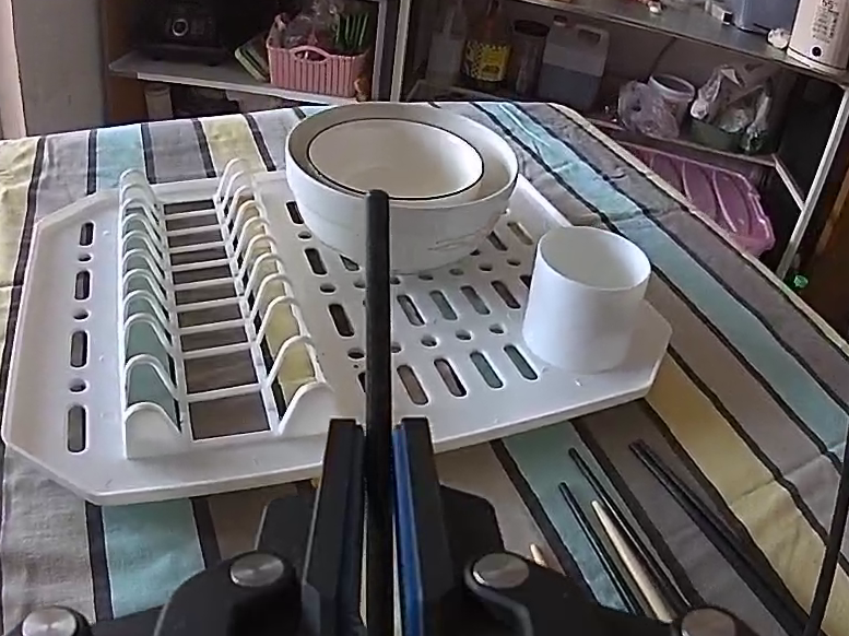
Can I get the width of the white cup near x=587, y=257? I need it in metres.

about 0.064 metres

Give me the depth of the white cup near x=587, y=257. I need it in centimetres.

about 39.9 centimetres

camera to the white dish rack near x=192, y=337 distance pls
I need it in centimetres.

about 38.7 centimetres

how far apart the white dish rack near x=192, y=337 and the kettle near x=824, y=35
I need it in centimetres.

about 138.8 centimetres

